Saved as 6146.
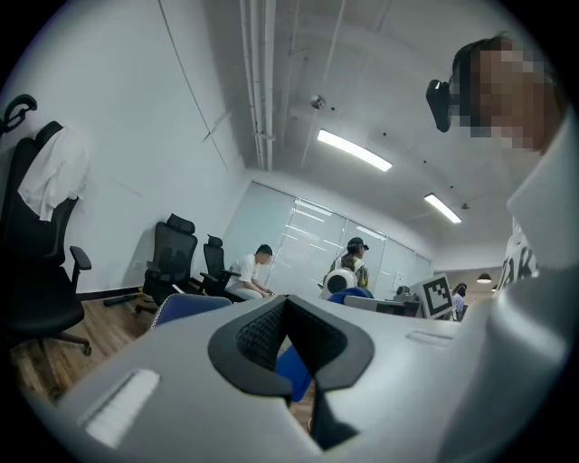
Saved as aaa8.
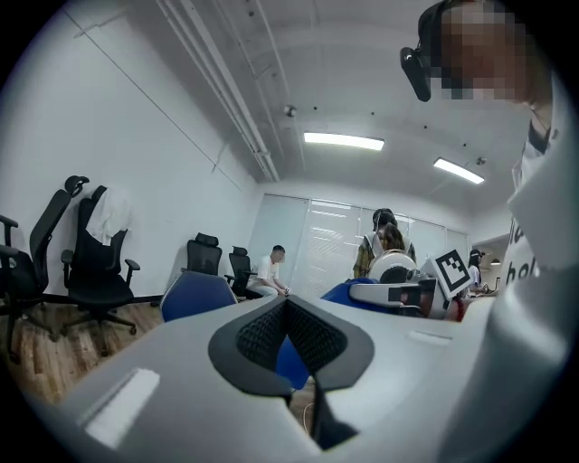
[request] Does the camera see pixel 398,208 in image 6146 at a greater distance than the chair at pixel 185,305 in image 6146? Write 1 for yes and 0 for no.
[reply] 1
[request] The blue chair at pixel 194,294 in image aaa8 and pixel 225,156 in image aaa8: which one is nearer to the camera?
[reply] The blue chair at pixel 194,294 in image aaa8
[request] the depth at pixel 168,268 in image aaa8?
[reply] ~4.7 ft
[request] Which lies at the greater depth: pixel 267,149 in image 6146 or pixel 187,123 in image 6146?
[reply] Pixel 267,149 in image 6146
